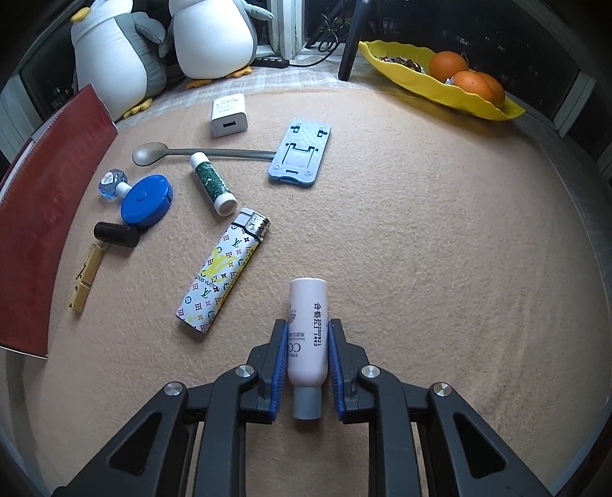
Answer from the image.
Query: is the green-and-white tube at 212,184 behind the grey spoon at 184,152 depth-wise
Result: nope
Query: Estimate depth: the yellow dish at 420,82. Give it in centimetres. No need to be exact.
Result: 20
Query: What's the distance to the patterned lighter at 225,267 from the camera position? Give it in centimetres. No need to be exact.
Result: 13
